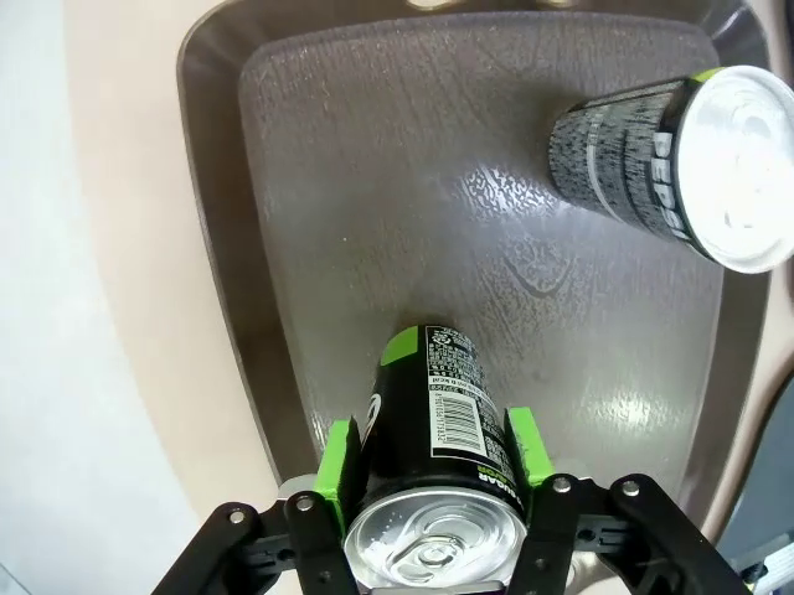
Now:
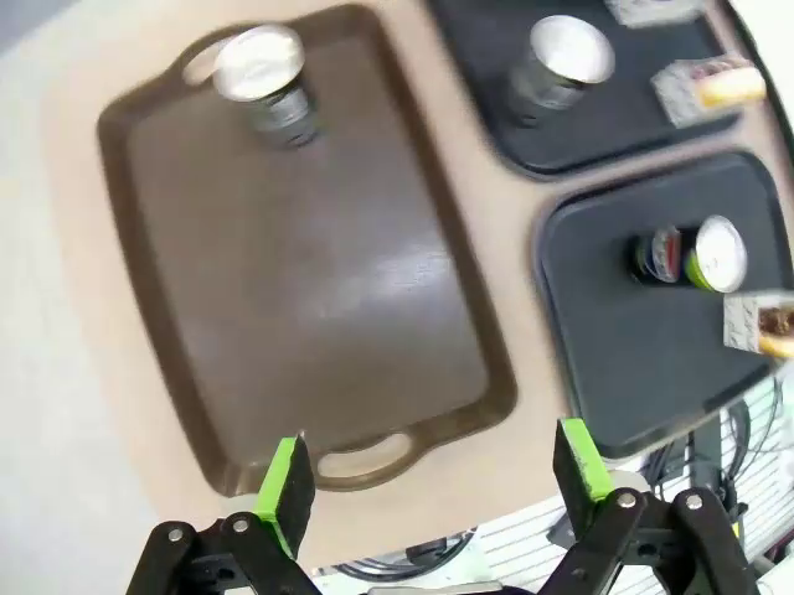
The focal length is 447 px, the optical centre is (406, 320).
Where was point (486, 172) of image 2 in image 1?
[772, 305]
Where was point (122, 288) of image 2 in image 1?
[215, 354]
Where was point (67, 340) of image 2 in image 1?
[116, 397]
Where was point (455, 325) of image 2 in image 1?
[669, 471]
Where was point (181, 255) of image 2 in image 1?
[334, 336]
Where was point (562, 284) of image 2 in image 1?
[771, 435]
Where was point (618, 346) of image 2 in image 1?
[776, 489]
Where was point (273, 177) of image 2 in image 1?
[525, 248]
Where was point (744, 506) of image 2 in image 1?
[764, 570]
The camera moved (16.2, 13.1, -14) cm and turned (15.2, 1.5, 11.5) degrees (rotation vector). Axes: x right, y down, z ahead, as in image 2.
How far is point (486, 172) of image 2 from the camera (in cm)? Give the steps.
Same point in image 1: (772, 305)
Lens distortion: too large to triangulate
Depth by eye: about 36.9 cm
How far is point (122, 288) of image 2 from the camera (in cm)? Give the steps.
Same point in image 1: (215, 354)
Lens distortion: too large to triangulate
Depth by eye: about 35.7 cm
